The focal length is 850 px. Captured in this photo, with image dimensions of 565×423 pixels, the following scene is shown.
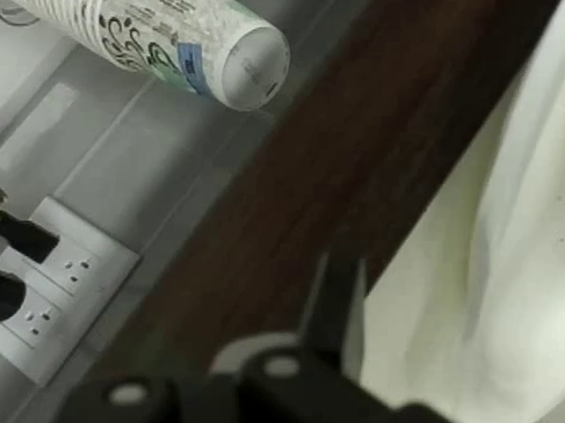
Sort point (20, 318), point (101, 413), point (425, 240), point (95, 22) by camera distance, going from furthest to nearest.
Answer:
point (20, 318), point (95, 22), point (425, 240), point (101, 413)

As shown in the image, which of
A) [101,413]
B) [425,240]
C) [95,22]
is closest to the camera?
[101,413]

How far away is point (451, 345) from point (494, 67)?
90 millimetres

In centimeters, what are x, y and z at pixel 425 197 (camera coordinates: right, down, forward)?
(3.8, -0.4, 22.3)

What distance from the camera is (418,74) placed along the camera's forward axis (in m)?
0.24

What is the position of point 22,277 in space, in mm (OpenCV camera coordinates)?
(-196, 51, 704)

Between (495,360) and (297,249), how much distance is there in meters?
0.08

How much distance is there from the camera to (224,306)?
0.761 ft

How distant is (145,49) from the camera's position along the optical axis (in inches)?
23.19

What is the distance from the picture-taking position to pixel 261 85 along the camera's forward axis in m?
0.59

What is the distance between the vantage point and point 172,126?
0.73m

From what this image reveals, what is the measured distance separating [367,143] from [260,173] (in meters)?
0.03

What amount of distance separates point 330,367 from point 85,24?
54.7cm

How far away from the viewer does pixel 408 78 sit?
9.36 inches

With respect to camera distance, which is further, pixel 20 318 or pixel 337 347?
pixel 20 318

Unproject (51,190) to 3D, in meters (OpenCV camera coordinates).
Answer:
(-0.187, -0.018, 0.750)

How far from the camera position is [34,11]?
0.67 m

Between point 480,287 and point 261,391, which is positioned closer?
point 261,391

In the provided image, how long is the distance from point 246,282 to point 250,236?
0.51 inches

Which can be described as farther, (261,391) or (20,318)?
(20,318)

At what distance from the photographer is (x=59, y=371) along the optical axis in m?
0.67

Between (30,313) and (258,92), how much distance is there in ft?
0.83

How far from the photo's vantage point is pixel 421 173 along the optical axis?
226mm
